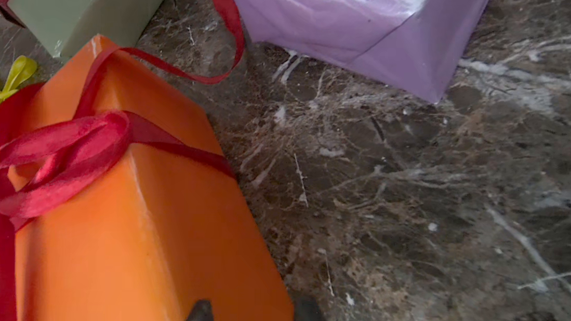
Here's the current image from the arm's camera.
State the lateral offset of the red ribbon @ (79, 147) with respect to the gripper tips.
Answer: 8.0 cm left
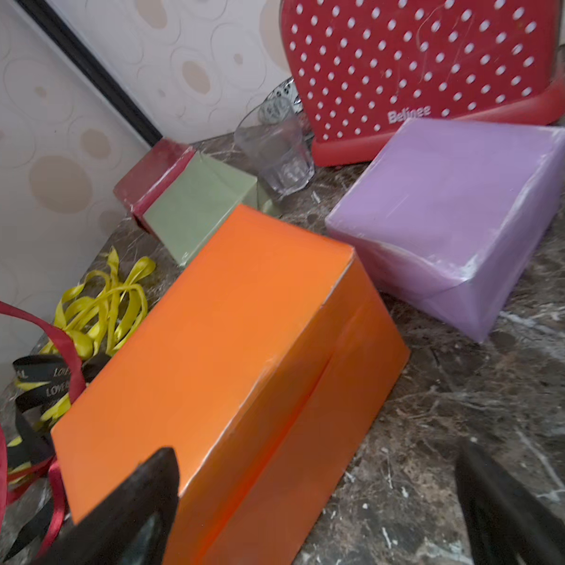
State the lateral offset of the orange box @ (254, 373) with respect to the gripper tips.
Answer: 2.9 cm left
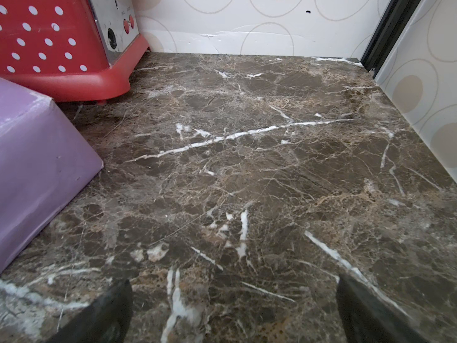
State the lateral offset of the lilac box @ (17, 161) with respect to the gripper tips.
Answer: 14.3 cm left
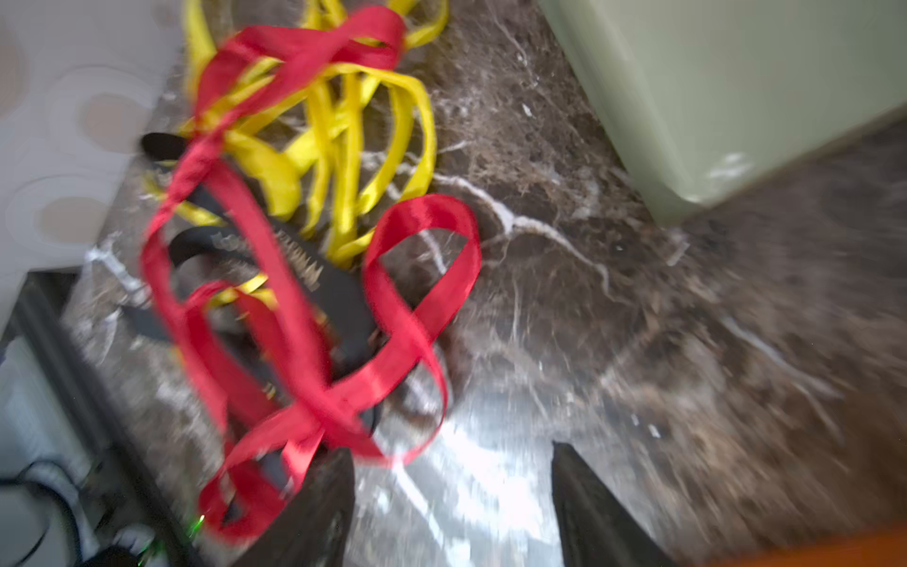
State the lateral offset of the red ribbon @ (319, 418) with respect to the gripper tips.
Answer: 7.7 cm left
